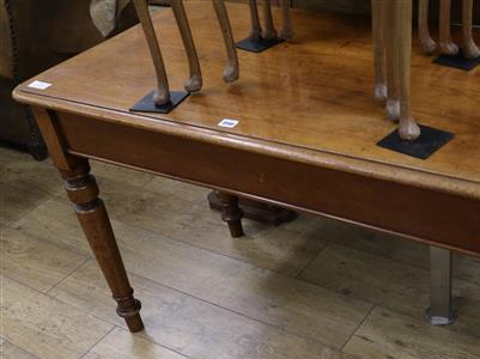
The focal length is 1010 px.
the black metal base plate located at [419, 144] real-world length	0.15 meters
gripper opening for the silver metal leg located at [441, 288]	0.06 meters
deeper object, the table apron located at [304, 188] vs the silver metal leg located at [441, 288]	the silver metal leg
estimated 3D distance, the table apron located at [304, 188] to the black metal base plate located at [419, 144]	0.27 meters
